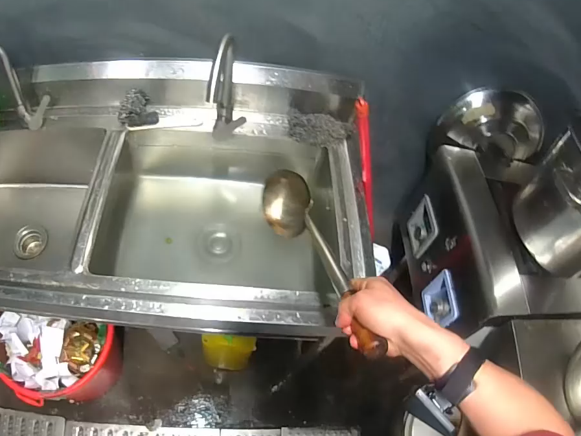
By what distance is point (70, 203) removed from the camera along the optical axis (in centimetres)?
106.4

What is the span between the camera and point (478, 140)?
112.0cm

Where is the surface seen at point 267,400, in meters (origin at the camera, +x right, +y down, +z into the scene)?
(-0.076, 0.674, 1.366)

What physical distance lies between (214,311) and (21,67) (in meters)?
0.841

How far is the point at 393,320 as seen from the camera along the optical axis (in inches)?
16.10

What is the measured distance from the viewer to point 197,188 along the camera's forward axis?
1085 mm

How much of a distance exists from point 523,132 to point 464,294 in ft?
1.914

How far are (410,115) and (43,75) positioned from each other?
100.6cm

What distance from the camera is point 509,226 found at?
3.122 ft

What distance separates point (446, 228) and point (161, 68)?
855mm

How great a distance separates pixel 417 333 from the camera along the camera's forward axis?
1.293ft

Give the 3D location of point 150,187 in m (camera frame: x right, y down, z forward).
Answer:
(-0.375, -0.088, 1.028)

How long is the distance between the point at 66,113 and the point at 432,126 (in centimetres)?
102.7

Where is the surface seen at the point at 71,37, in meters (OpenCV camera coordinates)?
(-0.516, -0.468, 0.805)

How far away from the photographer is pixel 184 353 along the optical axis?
1437 mm

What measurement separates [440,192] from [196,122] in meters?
0.705

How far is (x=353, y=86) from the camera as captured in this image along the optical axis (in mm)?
983

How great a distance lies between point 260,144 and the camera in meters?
1.047
